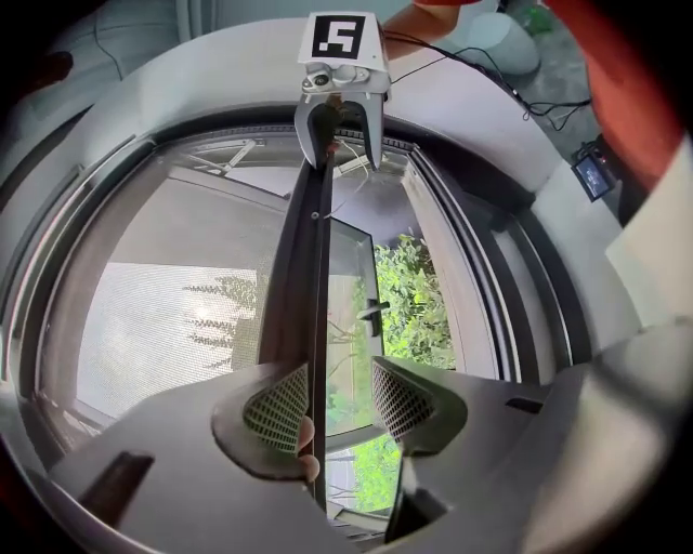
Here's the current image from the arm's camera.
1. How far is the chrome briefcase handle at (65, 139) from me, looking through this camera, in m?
Not visible
2. distance the surface at (259, 140) and the surface at (292, 221)
Answer in m.
0.392 metres
3. What depth does the camera see the surface at (287, 242) at, in m?
0.122 metres
4. Give the depth of the bar at (312, 281) relative to the camera. Answer in m.
0.115 metres
